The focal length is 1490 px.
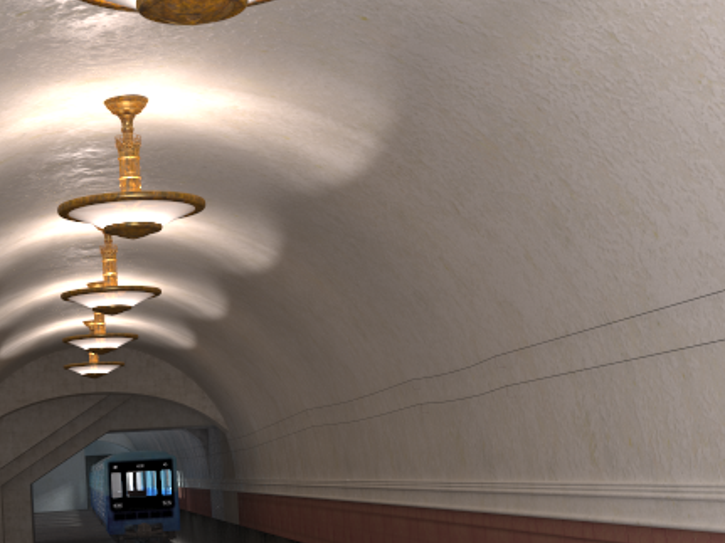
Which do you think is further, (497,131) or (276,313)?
(276,313)

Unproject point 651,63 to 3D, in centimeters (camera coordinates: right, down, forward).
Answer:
(126, -91, 675)

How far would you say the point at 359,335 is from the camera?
14939mm

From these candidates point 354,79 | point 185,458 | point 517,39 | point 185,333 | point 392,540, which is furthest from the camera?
point 185,458

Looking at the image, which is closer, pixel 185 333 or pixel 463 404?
pixel 463 404

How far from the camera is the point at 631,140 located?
7.44 meters

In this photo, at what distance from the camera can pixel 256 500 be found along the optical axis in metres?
27.0

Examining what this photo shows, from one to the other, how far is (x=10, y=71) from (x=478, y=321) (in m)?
4.14

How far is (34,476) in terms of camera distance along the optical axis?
30.7 m

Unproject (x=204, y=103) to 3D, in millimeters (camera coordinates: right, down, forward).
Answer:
(-1091, -1153, 10300)

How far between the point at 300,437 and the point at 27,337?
17.9 ft

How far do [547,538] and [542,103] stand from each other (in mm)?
4051

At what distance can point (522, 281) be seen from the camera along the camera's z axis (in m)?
9.96

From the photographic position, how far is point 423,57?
8.24 meters

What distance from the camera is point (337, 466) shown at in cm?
1871

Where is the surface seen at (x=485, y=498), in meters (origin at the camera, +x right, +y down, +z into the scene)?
(1.00, 1.86, 12.25)

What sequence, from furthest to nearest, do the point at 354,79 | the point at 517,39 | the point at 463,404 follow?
the point at 463,404, the point at 354,79, the point at 517,39

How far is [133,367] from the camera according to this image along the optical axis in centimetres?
2899

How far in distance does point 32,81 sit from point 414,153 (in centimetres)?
247

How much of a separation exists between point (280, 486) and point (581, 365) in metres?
14.7

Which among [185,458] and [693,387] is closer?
[693,387]

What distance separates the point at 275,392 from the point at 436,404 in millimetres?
8552

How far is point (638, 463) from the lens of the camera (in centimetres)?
901
